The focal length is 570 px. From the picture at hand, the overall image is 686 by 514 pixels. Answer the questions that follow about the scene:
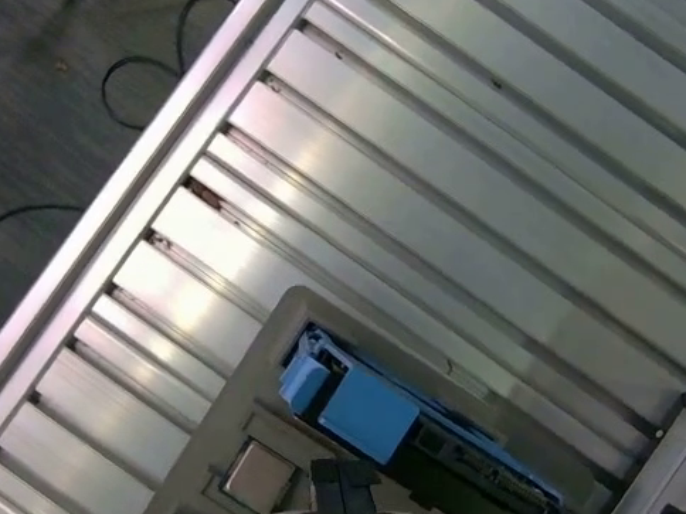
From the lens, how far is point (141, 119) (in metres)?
1.164

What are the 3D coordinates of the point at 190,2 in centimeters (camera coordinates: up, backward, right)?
(54.4, -118.5, -32.5)

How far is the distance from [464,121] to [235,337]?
193 mm

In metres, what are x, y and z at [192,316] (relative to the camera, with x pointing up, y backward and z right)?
(-0.036, -0.334, -0.091)

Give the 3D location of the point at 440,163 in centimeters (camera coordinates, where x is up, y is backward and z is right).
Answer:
(5.7, -35.1, 5.9)

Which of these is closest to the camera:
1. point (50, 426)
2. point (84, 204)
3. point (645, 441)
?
point (50, 426)

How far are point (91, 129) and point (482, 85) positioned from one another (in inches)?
40.15

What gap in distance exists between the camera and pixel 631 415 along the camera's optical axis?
1.156ft

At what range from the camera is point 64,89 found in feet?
3.775

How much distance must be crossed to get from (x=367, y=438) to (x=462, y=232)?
0.645 feet

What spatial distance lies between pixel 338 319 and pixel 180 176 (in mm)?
130

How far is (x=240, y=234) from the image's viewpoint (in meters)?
0.339

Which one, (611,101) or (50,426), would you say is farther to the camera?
(611,101)

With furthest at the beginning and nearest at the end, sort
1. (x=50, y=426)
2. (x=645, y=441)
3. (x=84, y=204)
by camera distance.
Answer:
1. (x=84, y=204)
2. (x=645, y=441)
3. (x=50, y=426)

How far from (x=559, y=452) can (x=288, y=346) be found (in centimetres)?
18.1

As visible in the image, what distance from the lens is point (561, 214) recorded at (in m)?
0.356

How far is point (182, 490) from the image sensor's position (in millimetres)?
316

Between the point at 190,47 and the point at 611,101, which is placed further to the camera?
the point at 190,47

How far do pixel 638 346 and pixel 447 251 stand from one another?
131 millimetres

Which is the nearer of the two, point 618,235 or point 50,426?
point 50,426

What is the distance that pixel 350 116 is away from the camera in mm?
349

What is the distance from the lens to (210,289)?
1.105 feet

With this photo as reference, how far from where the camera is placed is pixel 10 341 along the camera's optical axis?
0.321 m
